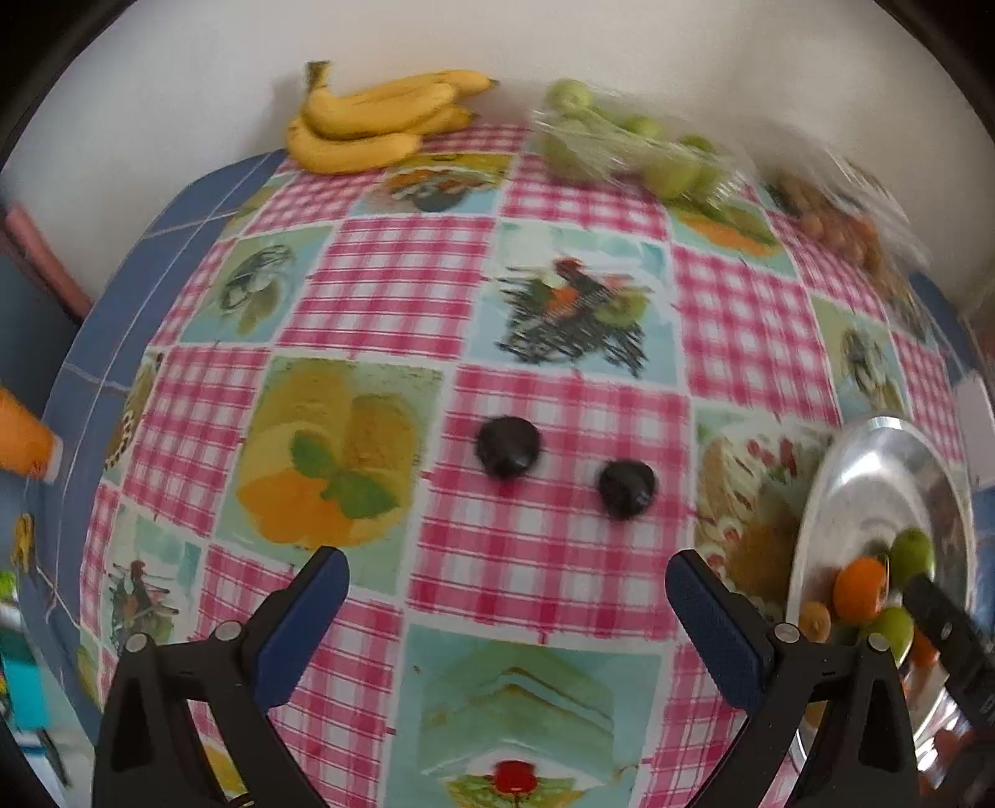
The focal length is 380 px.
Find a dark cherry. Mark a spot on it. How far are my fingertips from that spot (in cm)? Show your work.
Where the fingertips would meet: pixel (503, 537), depth ≈ 13.1 cm
Dark cherry: pixel (509, 444), depth ≈ 15.5 cm
Ahead = object depth − fingertip depth = 15.5 − 13.1 = 2.4 cm
Right of the fingertips ≈ 0.2 cm
Down from the fingertips ≈ -3.2 cm
Distance = √(ahead² + right² + down²) = √(2.4² + 0.2² + (-3.2)²) = 4.0 cm
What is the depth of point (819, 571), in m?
0.145
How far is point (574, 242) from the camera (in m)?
0.225
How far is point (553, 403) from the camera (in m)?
0.185
